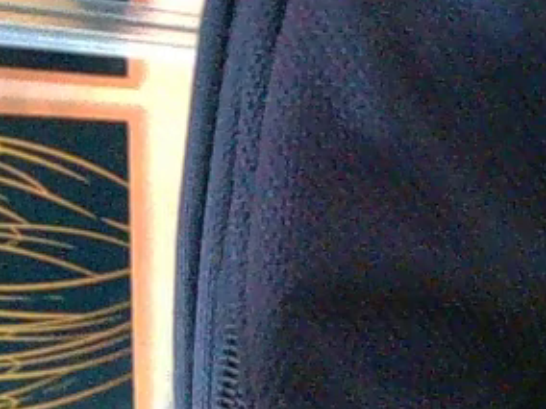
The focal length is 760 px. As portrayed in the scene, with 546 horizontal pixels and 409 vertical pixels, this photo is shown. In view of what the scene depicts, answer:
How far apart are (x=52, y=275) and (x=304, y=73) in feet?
2.298

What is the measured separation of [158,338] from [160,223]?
116mm

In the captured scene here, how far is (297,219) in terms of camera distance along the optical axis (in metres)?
0.072

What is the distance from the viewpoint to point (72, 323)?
0.739 metres

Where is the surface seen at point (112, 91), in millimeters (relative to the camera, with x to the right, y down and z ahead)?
(-161, -114, 788)

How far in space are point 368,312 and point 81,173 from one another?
0.721m

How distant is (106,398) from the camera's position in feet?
2.424

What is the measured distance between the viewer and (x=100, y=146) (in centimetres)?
77.5

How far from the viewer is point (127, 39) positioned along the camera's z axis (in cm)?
78.3

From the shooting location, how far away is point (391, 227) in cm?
7.2

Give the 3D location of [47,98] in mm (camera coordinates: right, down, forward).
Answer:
(-219, -103, 763)

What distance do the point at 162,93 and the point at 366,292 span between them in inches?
29.74

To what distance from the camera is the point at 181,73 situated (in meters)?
0.817

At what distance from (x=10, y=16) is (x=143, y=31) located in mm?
125

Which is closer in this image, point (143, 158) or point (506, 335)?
point (506, 335)

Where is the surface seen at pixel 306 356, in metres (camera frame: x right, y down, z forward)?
(0.003, 0.014, 0.068)

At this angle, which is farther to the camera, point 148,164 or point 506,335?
point 148,164

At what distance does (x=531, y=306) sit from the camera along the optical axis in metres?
0.076

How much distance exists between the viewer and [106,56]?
0.791 meters

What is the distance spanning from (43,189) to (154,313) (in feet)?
0.530

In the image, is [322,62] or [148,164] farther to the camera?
[148,164]
